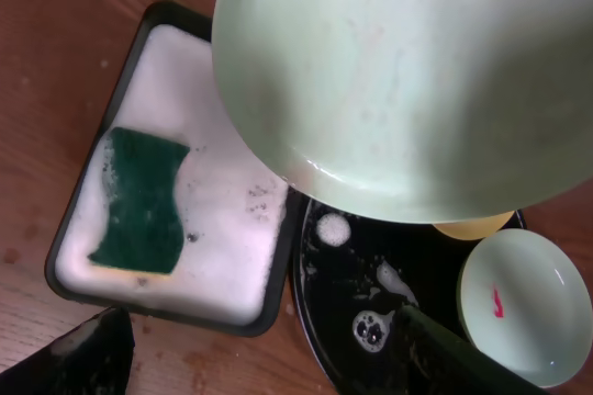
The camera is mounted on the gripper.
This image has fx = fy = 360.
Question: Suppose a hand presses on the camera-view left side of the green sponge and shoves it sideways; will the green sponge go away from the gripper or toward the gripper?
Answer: toward the gripper

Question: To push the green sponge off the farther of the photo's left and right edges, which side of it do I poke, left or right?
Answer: left

